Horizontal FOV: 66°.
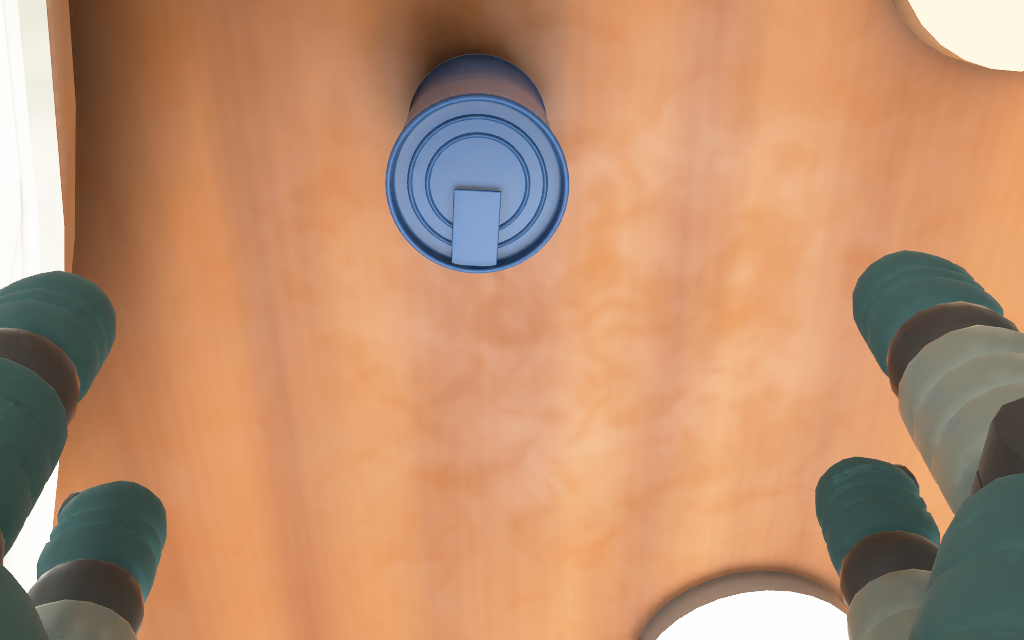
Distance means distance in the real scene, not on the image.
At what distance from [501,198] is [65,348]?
5.94 inches

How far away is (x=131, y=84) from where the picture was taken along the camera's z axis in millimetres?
297

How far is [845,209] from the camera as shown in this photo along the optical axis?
0.33 m

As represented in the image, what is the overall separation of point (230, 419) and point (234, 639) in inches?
5.46

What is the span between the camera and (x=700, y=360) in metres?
0.36

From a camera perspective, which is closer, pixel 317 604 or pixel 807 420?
pixel 807 420

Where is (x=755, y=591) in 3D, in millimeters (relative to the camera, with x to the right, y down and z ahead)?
(123, 137, 402)

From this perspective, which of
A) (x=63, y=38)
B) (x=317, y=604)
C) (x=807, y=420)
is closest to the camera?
(x=63, y=38)

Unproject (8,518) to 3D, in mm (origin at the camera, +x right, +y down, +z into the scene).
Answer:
(-49, 19, 78)

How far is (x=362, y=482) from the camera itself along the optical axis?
14.96 inches

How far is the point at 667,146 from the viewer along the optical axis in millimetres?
315

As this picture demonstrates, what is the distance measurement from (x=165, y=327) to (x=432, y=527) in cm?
15.7

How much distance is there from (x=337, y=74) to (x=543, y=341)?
0.14 meters

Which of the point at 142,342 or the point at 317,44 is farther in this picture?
the point at 142,342

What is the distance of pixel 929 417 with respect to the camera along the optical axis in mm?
87

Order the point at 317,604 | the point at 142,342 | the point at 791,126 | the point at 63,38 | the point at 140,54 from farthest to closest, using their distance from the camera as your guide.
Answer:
the point at 317,604 > the point at 142,342 > the point at 791,126 > the point at 140,54 > the point at 63,38

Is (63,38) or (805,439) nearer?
(63,38)

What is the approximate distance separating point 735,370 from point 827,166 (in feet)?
0.32

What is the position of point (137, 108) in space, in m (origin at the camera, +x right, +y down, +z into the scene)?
(-0.142, -0.080, 0.301)

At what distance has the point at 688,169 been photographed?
1.048 feet

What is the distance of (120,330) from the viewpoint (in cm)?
34.0

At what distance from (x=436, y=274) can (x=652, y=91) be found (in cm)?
11.4

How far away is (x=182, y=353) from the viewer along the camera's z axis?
34.6 centimetres
